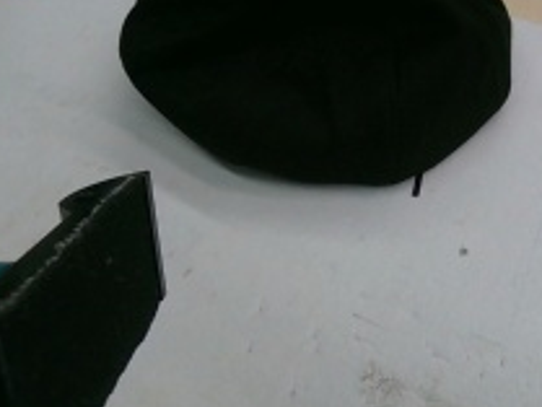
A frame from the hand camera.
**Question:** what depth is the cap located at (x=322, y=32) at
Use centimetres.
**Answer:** 28.3 centimetres

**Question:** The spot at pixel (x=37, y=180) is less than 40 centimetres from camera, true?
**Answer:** yes

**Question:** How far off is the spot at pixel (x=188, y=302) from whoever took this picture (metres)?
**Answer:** 0.270 metres

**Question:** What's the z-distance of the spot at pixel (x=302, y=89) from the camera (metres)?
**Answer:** 0.284 metres

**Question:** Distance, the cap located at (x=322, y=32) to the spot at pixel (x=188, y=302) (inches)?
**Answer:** 5.8 inches

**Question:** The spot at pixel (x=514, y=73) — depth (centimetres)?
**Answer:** 34.3 centimetres

